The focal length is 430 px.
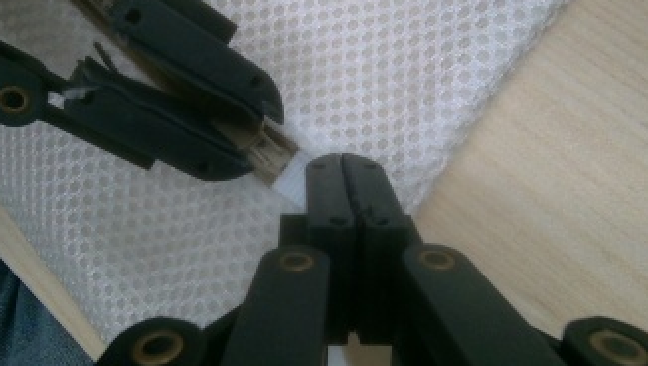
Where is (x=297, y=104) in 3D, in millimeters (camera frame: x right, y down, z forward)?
(-7, -20, 111)

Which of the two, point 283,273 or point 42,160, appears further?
point 42,160

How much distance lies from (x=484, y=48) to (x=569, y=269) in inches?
2.27

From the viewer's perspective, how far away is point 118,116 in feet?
0.26

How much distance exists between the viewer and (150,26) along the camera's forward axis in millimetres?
77

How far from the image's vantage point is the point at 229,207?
10.9cm

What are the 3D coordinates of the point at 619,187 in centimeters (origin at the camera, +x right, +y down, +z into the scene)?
(7.1, 0.1, 10.7)

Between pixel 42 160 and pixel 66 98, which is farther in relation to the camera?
pixel 42 160

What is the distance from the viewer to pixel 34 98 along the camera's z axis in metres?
0.07

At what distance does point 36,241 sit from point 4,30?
0.198 feet

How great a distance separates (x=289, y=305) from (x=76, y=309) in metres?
0.09

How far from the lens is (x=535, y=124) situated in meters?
0.11

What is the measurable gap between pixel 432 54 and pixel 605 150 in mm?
48

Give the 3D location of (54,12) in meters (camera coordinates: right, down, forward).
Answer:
(-0.075, -0.047, 0.113)

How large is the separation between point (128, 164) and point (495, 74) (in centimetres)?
9.5

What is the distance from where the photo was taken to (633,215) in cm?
10.7

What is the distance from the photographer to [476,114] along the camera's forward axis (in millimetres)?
108

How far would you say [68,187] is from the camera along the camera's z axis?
0.11 metres

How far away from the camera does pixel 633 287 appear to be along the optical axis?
0.11 metres

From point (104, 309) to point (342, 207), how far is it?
0.08 m
